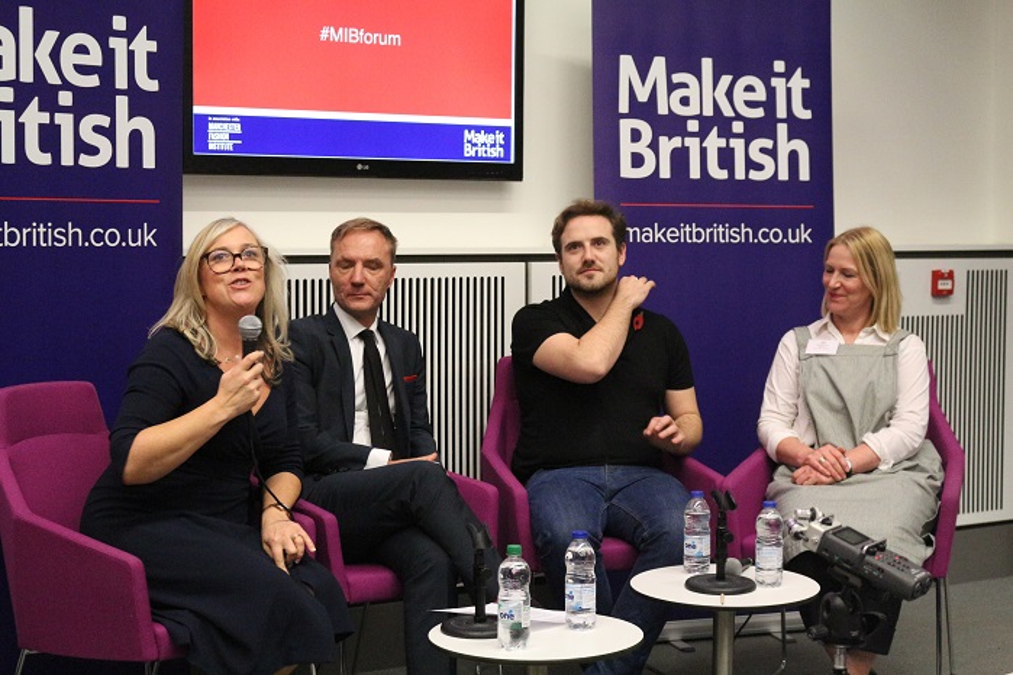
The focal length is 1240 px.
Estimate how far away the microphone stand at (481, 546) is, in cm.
262.9
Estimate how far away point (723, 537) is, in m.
3.000
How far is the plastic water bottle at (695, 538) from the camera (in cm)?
326.2
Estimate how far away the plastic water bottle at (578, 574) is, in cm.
266.2
